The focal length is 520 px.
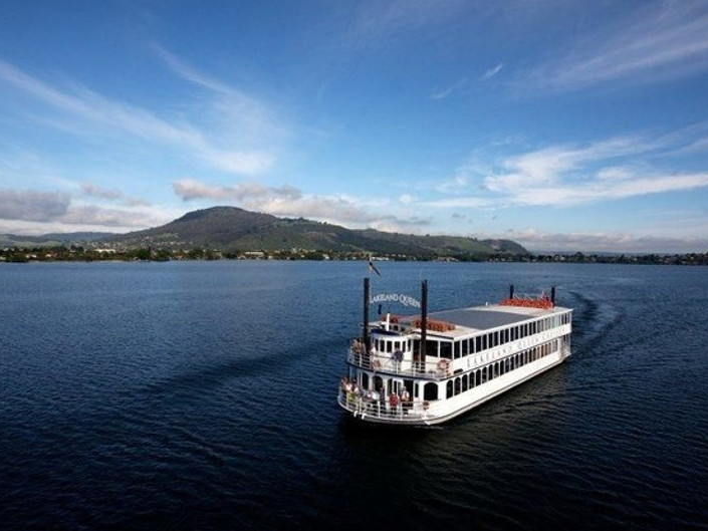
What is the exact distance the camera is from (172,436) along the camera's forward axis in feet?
131

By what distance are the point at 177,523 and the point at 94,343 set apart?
173 feet

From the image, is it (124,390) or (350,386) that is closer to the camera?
(350,386)

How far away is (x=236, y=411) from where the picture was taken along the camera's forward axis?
1790 inches

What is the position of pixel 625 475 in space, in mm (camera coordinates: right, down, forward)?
(17866, 13860, 34182)

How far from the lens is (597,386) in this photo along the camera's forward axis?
54347 mm

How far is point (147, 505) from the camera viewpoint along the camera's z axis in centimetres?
2987

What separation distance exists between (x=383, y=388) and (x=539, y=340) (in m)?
23.3

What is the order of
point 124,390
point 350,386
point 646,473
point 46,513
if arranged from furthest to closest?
point 124,390 → point 350,386 → point 646,473 → point 46,513

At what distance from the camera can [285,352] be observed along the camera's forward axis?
6770 cm

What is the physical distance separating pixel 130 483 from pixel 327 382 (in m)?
24.7

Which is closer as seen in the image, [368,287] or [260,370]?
[368,287]

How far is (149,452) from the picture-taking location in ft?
121

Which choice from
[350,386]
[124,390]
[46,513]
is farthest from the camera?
[124,390]

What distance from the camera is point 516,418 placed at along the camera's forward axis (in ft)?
146

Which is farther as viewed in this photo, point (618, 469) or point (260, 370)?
point (260, 370)

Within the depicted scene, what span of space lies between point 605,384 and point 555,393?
7294 mm

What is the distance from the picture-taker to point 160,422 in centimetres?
4282

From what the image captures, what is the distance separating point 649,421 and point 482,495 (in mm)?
21427

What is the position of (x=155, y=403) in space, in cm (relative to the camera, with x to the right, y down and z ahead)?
(-1816, 1262, 4754)

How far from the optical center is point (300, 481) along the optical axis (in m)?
32.8

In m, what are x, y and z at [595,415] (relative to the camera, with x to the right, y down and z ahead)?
(21.23, 13.22, 45.70)

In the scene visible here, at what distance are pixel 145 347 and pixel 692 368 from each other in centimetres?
6943
